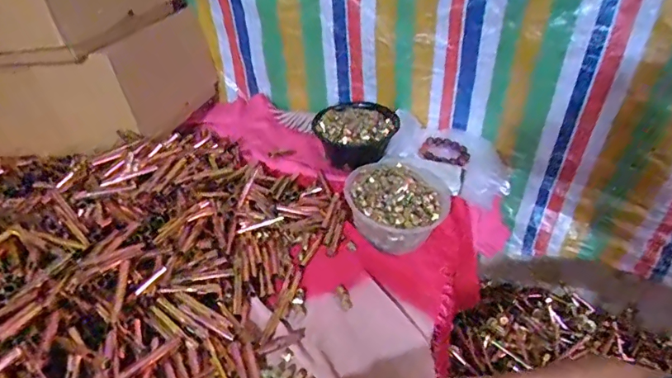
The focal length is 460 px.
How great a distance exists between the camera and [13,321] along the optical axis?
0.508m

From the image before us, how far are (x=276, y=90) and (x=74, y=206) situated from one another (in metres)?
0.475

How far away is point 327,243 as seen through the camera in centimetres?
71.7

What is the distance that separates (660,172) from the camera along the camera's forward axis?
834mm

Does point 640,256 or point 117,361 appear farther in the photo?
point 640,256

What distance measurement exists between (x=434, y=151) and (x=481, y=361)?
441 mm

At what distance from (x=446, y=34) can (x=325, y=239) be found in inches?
16.58

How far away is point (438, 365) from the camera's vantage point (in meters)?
0.587

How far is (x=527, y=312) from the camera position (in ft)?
3.408

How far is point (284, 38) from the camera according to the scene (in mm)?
909

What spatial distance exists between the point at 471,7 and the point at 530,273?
2.199 ft

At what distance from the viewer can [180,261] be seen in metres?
0.620

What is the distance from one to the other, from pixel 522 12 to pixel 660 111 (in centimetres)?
26.0

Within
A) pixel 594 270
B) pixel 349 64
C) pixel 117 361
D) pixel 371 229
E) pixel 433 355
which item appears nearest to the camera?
pixel 117 361

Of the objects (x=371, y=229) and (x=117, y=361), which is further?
(x=371, y=229)

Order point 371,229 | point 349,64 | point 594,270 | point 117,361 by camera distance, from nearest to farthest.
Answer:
1. point 117,361
2. point 371,229
3. point 349,64
4. point 594,270

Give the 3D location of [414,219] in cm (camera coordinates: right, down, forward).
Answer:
(11.4, 4.5, 67.2)

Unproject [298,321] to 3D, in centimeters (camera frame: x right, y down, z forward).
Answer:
(-5.0, 17.5, 60.9)

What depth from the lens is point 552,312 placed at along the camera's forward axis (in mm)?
1047

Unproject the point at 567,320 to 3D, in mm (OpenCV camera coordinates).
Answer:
(523, 297, 1040)

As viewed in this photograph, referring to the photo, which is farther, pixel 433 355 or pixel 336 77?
pixel 336 77

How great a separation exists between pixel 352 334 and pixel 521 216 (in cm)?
58.6

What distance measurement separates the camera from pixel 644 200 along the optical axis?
90.3 centimetres
